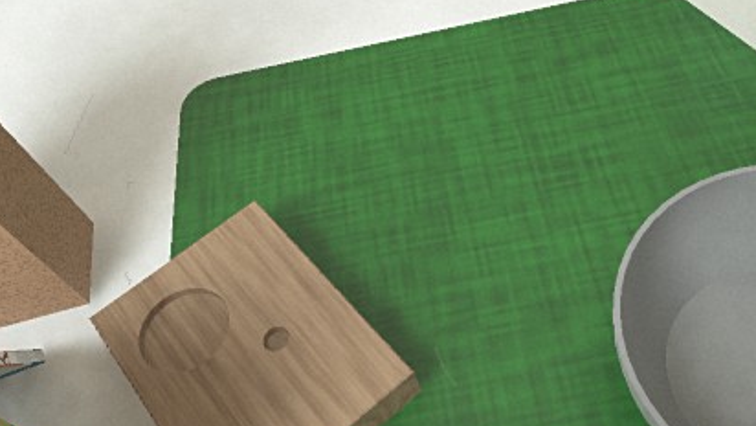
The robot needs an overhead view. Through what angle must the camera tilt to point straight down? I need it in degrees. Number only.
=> 38
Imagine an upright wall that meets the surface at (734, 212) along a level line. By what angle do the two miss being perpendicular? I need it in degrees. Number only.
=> 66
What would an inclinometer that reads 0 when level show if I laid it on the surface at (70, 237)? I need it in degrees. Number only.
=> 90
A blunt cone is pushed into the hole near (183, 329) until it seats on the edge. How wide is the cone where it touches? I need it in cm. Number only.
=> 2.8
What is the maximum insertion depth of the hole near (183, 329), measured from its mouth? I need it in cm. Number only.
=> 0.3
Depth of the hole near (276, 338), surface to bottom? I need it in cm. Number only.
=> 0.3
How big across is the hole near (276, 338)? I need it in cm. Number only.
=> 0.8
